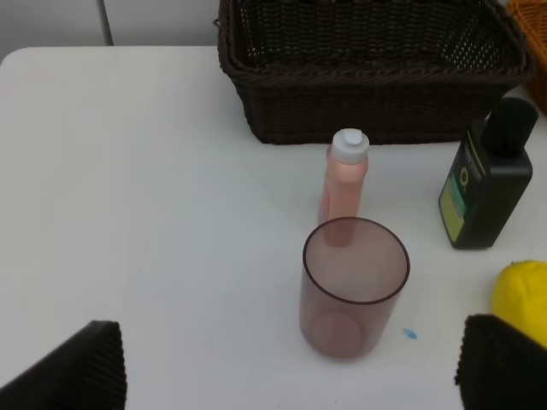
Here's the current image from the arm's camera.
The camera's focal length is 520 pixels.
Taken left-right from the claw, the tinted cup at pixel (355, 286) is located 5 centimetres right.
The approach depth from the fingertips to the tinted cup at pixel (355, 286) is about 22 centimetres.
